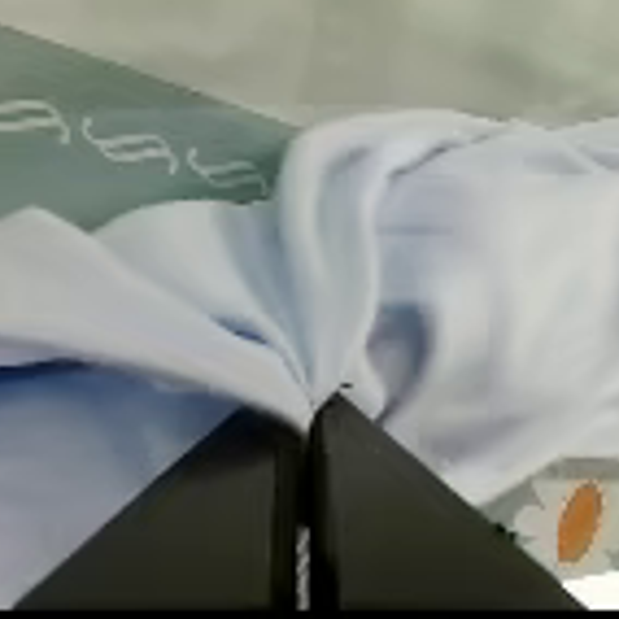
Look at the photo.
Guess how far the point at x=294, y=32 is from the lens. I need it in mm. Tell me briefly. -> 297 mm.
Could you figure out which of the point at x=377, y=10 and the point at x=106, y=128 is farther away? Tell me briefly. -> The point at x=377, y=10, by depth.
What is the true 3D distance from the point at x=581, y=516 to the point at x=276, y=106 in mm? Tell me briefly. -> Best guess: 272 mm.
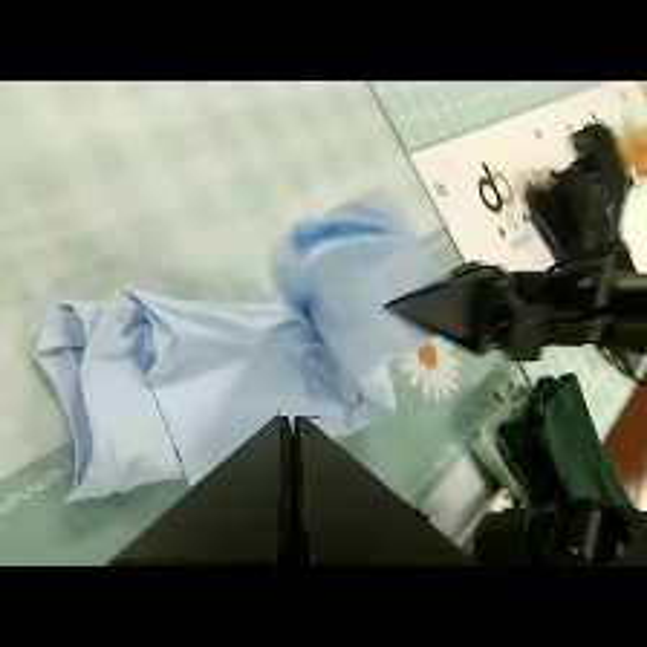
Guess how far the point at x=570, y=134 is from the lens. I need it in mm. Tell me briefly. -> 1372 mm.
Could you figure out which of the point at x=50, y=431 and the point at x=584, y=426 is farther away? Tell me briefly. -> The point at x=584, y=426, by depth.
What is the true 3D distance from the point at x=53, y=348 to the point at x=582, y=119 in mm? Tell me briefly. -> Best guess: 1253 mm.
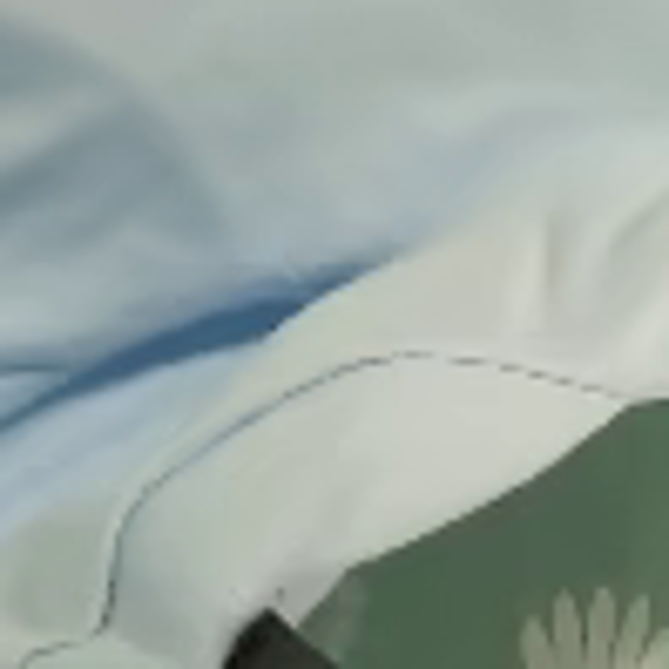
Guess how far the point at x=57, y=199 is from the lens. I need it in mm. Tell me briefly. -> 362 mm.
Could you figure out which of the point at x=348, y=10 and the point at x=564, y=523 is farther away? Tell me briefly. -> The point at x=564, y=523, by depth.
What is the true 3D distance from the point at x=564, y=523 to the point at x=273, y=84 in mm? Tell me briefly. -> Best guess: 178 mm.
